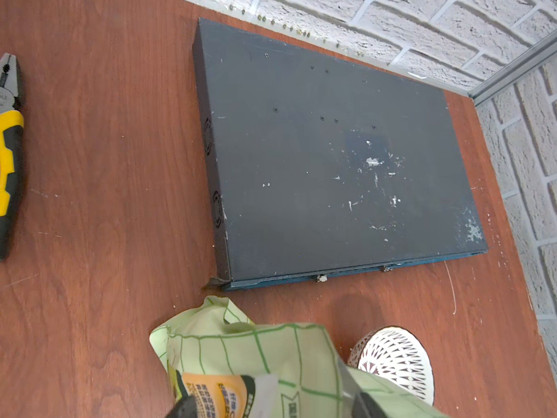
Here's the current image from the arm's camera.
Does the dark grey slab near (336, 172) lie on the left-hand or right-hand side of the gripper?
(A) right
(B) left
A
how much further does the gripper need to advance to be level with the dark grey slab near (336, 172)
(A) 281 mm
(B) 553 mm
A
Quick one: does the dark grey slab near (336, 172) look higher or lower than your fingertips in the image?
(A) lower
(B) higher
B
